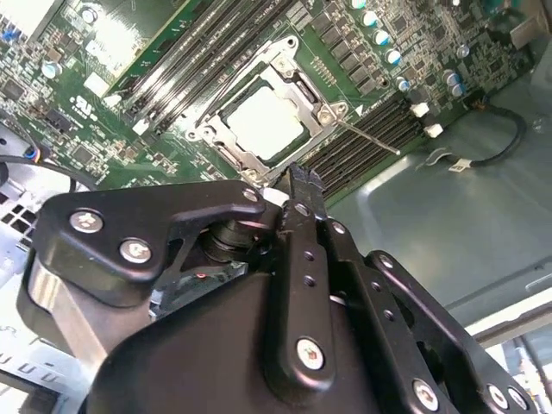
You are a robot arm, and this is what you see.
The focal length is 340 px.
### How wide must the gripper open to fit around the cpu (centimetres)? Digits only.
4.6

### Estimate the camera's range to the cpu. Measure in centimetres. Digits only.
23.7

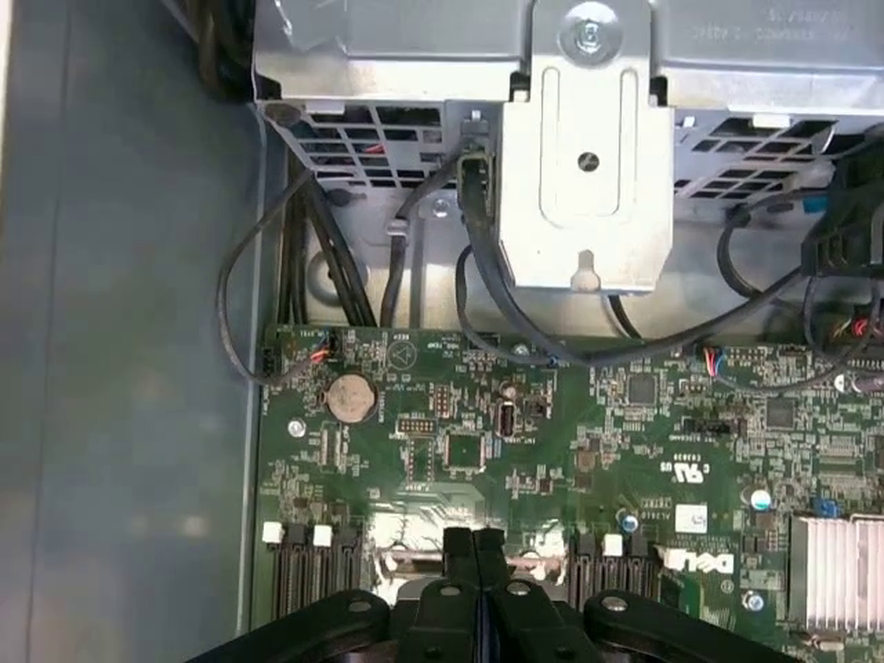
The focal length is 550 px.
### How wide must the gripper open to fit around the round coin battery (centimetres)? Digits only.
2.0

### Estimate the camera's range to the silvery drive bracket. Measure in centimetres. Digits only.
15.3

